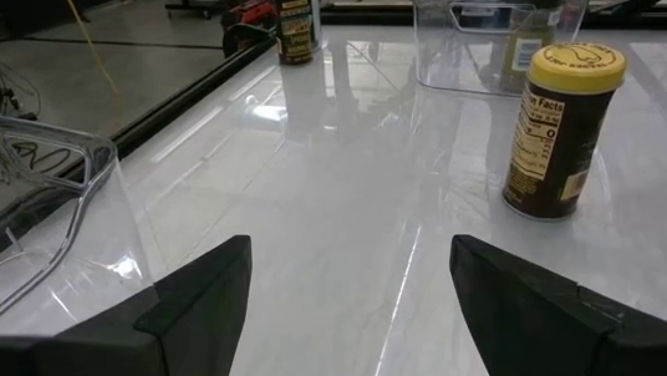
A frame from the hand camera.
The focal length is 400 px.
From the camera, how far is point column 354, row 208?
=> ~31.1 cm
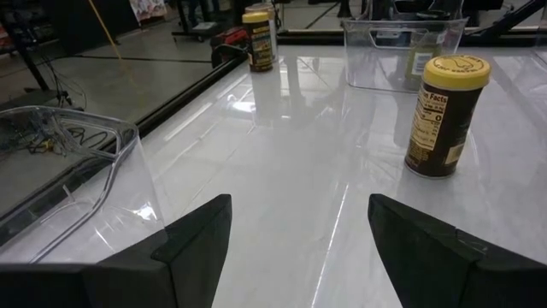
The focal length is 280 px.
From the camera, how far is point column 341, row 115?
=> ~39.7 cm
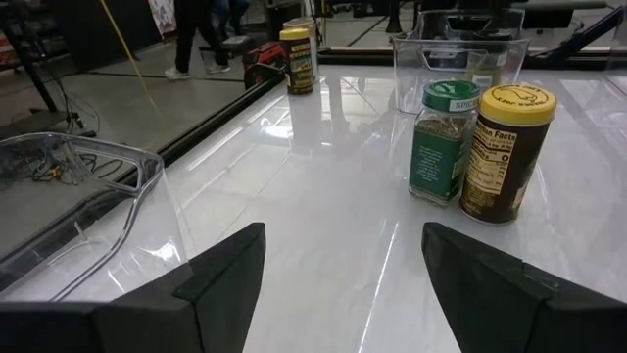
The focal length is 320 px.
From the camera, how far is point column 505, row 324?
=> ~6.7 cm
